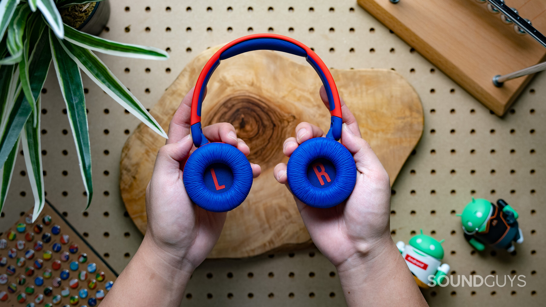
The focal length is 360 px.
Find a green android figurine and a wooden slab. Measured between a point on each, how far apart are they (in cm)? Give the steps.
Green android figurine: pixel (491, 224), depth ≈ 43.2 cm
Wooden slab: pixel (266, 129), depth ≈ 42.0 cm
Offset across the image ≈ 29.5 cm
Depth offset = 43.2 - 42.0 = 1.2 cm
Straight-line distance = √(offset across the image² + depth offset²) = √(29.5² + 1.2²) = 29.5 cm
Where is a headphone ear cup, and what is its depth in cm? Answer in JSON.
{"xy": [321, 172], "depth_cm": 33.8}
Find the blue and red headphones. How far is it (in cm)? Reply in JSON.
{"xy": [305, 163], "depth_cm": 32.7}
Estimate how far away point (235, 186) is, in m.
0.323
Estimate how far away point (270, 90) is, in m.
0.427
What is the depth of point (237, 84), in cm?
42.5
